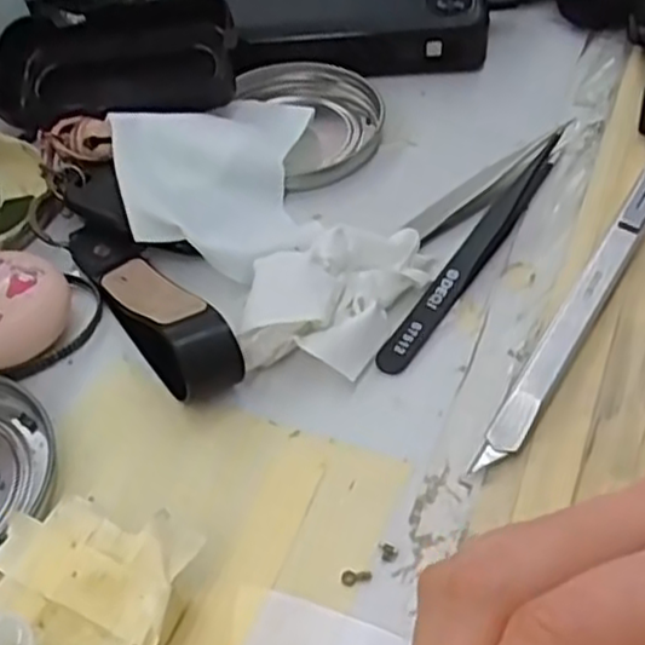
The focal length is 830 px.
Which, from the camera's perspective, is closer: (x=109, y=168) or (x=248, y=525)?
(x=248, y=525)

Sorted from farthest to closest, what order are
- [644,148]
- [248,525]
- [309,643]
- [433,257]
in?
[644,148]
[433,257]
[248,525]
[309,643]

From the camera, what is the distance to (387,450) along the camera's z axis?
256 millimetres

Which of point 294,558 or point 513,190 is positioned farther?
point 513,190

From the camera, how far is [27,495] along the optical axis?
0.825 ft

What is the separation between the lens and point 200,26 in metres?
0.367

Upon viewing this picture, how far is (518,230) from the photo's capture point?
12.47 inches

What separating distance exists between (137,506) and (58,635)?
2.38 inches

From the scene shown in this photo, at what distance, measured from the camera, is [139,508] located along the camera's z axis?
24.7cm

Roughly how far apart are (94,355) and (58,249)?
54 mm

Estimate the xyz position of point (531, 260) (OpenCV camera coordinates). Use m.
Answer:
(0.076, -0.022, 0.304)

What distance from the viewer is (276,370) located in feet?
0.905

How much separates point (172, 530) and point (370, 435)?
75mm

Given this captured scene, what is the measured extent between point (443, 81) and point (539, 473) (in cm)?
20.7

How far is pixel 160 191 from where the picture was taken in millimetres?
312

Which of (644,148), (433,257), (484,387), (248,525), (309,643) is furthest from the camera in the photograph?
(644,148)

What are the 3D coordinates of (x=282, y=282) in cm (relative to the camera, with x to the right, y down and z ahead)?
(-1.3, -1.3, 27.7)

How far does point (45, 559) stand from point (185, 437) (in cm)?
6.9

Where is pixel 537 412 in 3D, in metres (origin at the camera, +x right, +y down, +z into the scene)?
(0.065, 0.027, 0.251)

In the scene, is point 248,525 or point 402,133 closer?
point 248,525

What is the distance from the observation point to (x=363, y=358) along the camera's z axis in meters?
0.272

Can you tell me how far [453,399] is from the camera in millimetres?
267
